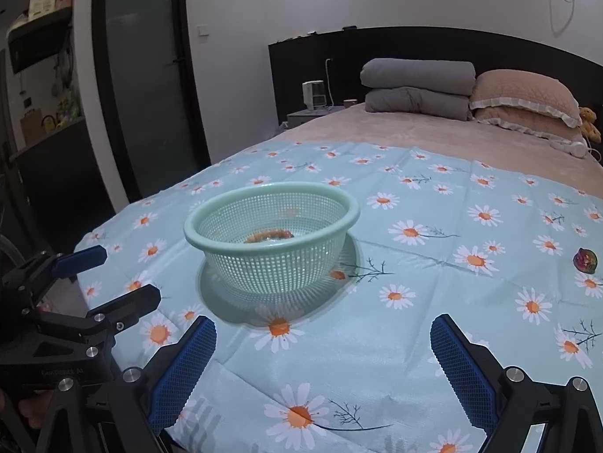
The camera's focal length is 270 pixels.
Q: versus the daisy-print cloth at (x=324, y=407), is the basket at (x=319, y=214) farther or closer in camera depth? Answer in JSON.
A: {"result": "farther"}
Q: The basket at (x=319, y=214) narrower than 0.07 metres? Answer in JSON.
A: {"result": false}
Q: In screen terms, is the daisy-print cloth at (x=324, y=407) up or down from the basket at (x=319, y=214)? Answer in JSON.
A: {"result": "down"}
